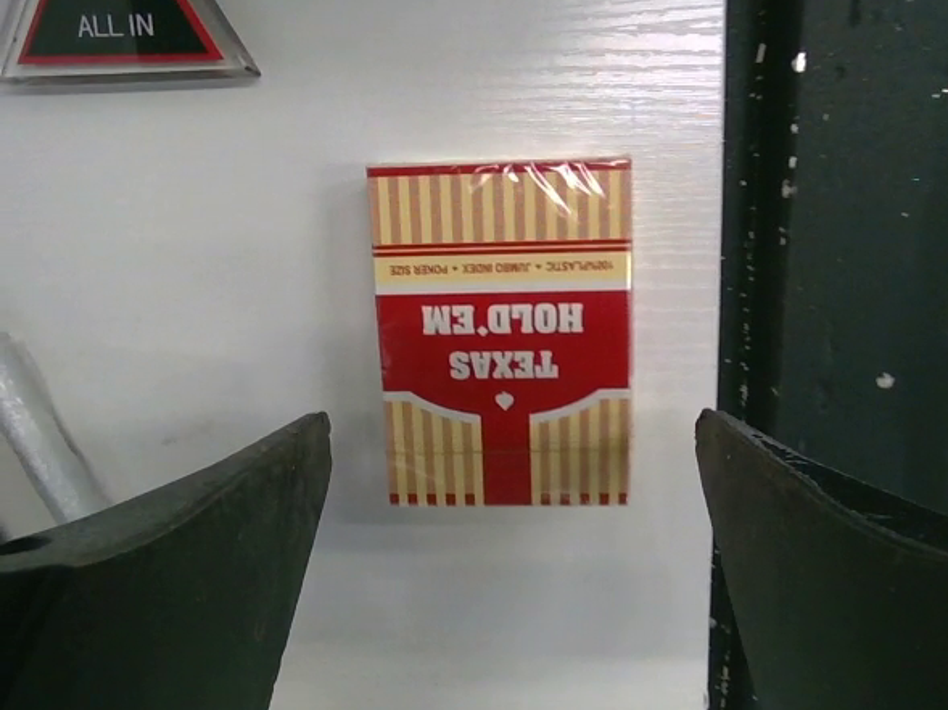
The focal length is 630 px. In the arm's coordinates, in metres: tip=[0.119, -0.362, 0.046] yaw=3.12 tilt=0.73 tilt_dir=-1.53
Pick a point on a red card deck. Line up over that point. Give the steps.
Red card deck: pixel (501, 330)
Where the gripper would land: (516, 409)
Gap right in the picture ≈ -0.003 m
Gap up in the picture ≈ 0.021 m
Picture right, in the arm's axes = (cos(yaw), sin(yaw)) = (cos(3.12), sin(3.12)) = (-1.000, 0.022)
Picture up, in the arm's axes = (-sin(yaw), cos(yaw)) = (-0.022, -1.000)
Move = gap right × picture right + gap up × picture up = -0.003 × (-1.000, 0.022) + 0.021 × (-0.022, -1.000) = (0.003, -0.021) m
Goal = tip + move = (0.119, -0.362) + (0.003, -0.021) = (0.122, -0.383) m
Length of the move = √(0.003² + (-0.021)²) = 0.021 m
Lined up already (within 0.02 m)? 0.021 ≥ 0.02, so no
